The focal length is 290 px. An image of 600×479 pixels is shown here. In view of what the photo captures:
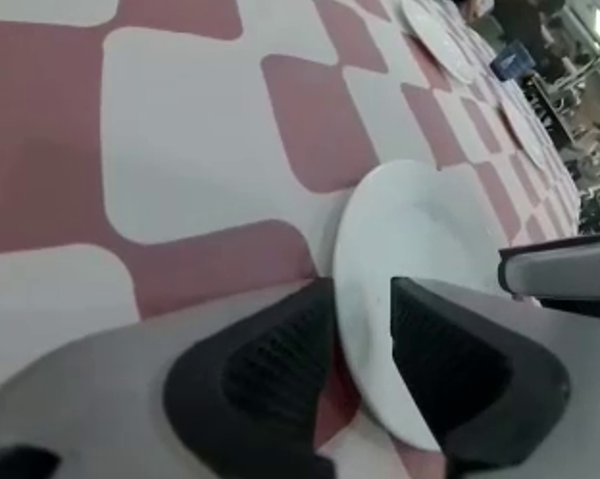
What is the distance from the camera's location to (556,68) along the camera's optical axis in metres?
1.859

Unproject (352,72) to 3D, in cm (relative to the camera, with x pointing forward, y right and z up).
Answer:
(17.9, 3.4, 11.6)

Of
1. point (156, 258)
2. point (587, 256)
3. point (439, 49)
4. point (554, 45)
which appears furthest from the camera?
point (554, 45)

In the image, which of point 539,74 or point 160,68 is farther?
point 539,74

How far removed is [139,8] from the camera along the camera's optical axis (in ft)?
0.339

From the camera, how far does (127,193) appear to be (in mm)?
94

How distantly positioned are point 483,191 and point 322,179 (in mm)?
189

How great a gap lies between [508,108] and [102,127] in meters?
0.591

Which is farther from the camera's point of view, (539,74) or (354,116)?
(539,74)

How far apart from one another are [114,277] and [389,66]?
0.242 metres

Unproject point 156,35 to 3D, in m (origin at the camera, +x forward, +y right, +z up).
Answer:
(0.107, -0.070, 0.085)

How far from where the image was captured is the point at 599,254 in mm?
114

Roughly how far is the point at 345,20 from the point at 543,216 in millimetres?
378

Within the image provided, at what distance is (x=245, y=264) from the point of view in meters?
0.110

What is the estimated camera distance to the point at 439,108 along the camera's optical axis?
24.2 centimetres

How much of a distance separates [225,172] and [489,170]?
0.278 meters

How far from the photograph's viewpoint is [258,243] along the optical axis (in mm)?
115

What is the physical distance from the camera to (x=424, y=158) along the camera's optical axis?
0.195m

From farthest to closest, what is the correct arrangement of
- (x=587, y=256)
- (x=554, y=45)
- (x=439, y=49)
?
(x=554, y=45), (x=439, y=49), (x=587, y=256)

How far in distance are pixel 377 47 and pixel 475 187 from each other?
15.9 cm

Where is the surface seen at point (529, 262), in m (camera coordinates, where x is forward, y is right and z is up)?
(0.144, 0.132, -0.023)

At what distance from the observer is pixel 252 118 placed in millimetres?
126

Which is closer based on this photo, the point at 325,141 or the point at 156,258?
the point at 156,258
